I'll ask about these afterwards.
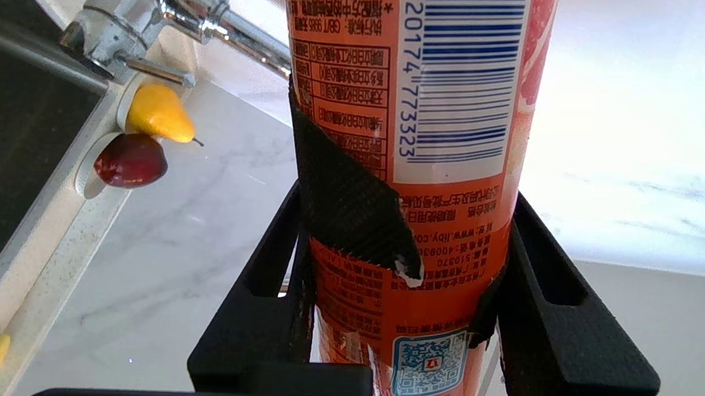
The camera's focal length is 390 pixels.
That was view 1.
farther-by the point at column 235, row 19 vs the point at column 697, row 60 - 0.06m
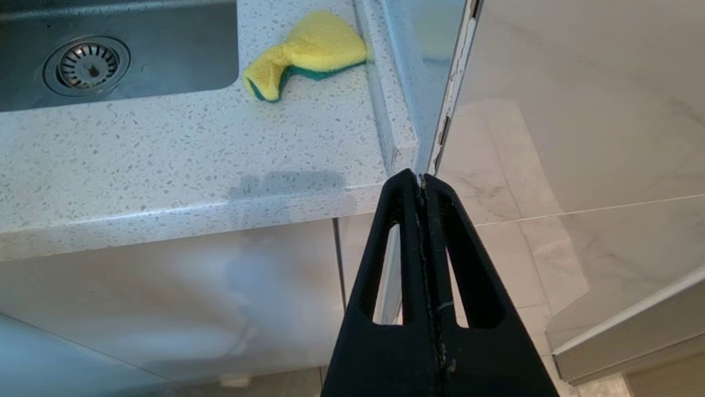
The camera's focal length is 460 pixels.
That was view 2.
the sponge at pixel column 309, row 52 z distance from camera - 0.35m
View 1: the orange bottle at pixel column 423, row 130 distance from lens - 0.07m
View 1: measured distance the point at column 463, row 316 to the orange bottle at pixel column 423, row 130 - 0.05m
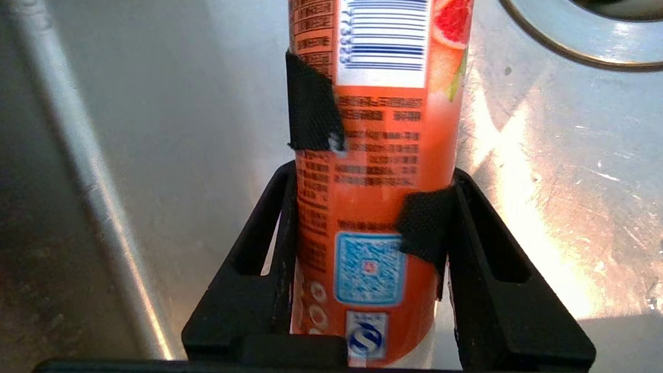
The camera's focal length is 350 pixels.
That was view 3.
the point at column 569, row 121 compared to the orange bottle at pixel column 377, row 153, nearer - the orange bottle at pixel column 377, row 153
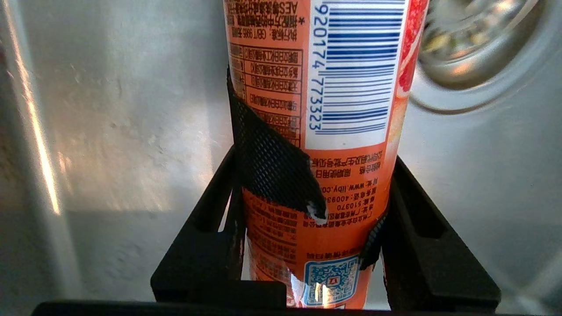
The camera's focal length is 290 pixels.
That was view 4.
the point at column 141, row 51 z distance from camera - 0.15m
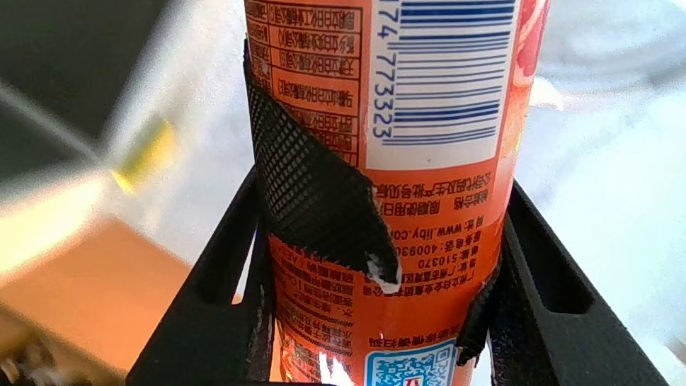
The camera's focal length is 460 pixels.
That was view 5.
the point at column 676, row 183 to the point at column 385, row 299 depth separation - 0.49m
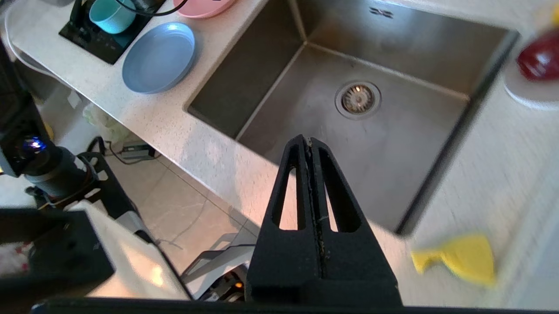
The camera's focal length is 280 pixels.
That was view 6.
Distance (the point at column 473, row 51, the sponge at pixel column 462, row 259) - 0.41m
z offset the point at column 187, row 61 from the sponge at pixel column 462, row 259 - 0.32m
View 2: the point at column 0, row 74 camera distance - 0.67m
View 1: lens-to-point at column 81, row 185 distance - 0.51m
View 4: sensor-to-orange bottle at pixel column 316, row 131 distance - 0.07m
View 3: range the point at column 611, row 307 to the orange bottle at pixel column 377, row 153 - 0.14m
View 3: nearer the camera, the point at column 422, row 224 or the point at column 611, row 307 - the point at column 422, row 224
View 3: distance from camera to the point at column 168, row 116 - 0.15m
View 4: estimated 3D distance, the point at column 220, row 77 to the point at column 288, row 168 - 0.11m
